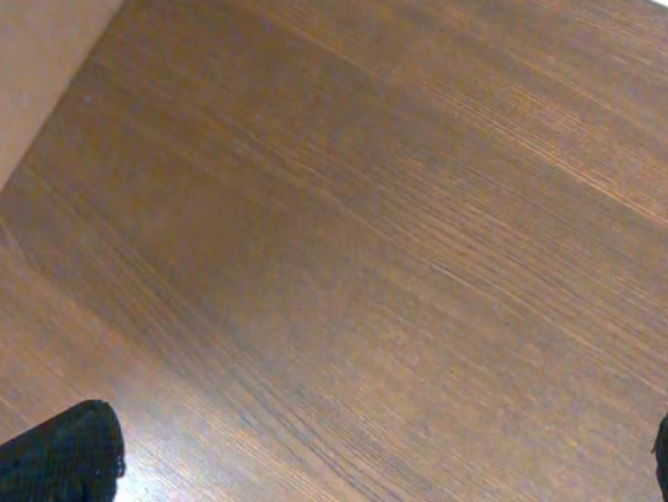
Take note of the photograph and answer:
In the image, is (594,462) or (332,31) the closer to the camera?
(594,462)

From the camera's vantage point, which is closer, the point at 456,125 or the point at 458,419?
the point at 458,419

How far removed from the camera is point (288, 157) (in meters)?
0.44

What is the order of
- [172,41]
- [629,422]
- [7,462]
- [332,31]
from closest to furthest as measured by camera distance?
[7,462] < [629,422] < [332,31] < [172,41]

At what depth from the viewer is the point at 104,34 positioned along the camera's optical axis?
0.51 m

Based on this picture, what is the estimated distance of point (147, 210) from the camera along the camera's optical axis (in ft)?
1.55

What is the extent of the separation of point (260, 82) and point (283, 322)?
19.7 centimetres

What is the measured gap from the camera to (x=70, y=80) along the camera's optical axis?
1.682ft

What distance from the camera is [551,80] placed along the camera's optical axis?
1.294 ft

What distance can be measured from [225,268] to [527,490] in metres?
0.27

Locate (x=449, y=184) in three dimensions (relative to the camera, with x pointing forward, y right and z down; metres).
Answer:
(0.405, 0.087, -0.050)

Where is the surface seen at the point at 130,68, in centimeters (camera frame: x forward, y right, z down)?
(49.8, -17.6, -15.9)

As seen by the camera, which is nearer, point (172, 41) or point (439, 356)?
point (439, 356)

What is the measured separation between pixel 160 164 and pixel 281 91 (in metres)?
0.12

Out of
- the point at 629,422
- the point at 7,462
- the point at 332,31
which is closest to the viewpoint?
the point at 7,462

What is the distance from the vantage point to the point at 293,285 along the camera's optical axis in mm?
427

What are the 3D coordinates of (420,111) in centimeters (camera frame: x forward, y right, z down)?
(41.9, 6.8, -10.8)

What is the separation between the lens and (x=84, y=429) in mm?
91

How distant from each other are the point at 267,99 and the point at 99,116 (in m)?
0.15

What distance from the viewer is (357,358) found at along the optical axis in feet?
1.33

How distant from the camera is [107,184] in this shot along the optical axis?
48.6 cm

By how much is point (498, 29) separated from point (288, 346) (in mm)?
291

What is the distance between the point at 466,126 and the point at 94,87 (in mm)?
329
